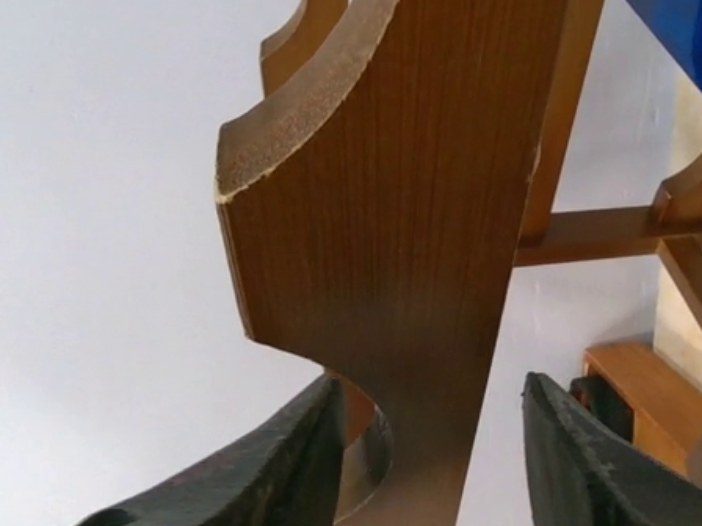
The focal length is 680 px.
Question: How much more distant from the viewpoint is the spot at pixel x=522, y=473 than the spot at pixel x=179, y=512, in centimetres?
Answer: My estimate is 46.6 centimeters.

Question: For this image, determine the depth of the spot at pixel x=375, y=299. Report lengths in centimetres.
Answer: Somewhere near 10.2 centimeters.

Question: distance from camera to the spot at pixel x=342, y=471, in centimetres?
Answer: Close to 14.1 centimeters.

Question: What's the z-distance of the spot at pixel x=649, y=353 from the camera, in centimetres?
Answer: The depth is 47.9 centimeters.

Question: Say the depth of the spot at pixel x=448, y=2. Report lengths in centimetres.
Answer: Roughly 7.5 centimeters.

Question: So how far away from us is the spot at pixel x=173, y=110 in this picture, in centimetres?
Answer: Maybe 43.3 centimeters.

